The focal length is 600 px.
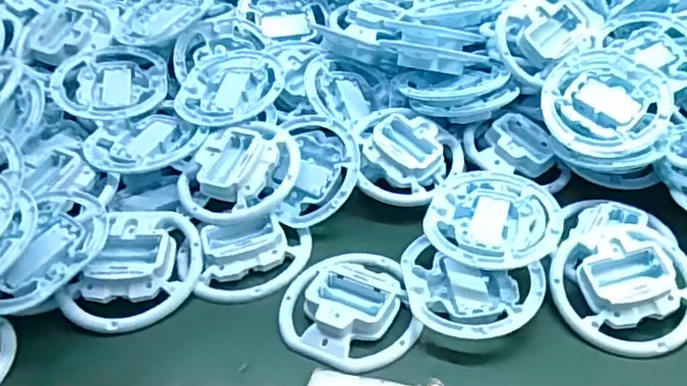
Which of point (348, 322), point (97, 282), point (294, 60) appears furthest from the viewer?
point (294, 60)

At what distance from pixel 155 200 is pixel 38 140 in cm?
13.4

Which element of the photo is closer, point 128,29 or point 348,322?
point 348,322

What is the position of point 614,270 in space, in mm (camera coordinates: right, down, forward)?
(197, 56, 423)

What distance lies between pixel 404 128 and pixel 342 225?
0.10 m

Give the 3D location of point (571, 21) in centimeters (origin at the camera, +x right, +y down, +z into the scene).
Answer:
(21.9, -16.4, 55.0)

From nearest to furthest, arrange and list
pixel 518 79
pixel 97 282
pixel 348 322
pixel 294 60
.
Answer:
1. pixel 348 322
2. pixel 97 282
3. pixel 518 79
4. pixel 294 60

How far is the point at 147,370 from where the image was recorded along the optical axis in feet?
1.44

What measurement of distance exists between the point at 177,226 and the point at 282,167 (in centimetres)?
10.1

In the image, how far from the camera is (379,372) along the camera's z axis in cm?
41.1

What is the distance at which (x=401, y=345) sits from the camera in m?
0.42

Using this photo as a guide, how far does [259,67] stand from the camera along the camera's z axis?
24.29 inches

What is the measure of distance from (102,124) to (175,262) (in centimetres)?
18.0

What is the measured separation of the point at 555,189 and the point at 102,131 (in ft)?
1.39

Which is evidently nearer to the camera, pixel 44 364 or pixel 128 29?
pixel 44 364

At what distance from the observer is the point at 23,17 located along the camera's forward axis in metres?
0.71

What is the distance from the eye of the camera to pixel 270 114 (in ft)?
1.93

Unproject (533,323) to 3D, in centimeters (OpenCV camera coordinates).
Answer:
(13.8, 9.4, 42.8)

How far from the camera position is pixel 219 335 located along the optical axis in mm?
453

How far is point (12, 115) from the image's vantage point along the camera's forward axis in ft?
1.92

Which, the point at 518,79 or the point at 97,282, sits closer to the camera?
the point at 97,282

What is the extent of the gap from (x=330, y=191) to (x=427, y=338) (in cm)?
15.9

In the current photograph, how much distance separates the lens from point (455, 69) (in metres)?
0.56
